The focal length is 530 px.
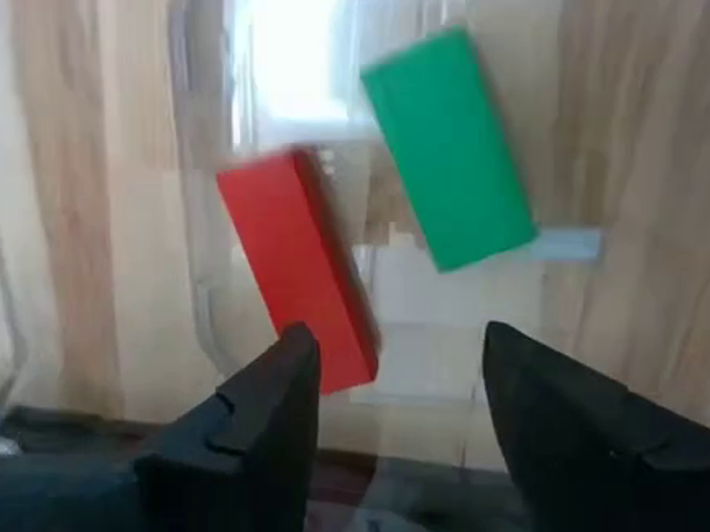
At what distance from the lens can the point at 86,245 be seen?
0.179m

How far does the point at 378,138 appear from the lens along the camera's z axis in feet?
0.524

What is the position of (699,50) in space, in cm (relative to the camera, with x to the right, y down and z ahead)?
(9.5, -6.0, 14.5)

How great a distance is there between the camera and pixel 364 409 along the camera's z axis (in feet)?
0.622

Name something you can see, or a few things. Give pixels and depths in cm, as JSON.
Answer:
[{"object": "green bar", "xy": [447, 145], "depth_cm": 14.1}, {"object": "red bar", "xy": [299, 266], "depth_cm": 15.5}]

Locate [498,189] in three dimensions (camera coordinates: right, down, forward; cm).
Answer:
(3.9, -2.1, 14.4)

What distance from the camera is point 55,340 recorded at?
192 mm

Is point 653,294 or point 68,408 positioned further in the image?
point 68,408

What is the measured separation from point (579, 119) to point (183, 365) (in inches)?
6.03

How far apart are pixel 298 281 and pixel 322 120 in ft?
0.160

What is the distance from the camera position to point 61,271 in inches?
7.20

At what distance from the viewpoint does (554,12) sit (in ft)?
0.475

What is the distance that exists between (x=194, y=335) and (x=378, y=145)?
0.300 feet

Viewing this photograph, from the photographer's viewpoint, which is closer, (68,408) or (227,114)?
(227,114)

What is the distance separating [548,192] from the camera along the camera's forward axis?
0.527 feet

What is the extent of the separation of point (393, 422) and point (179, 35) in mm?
144

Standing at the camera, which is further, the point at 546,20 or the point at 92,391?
the point at 92,391

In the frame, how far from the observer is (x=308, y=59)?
154mm
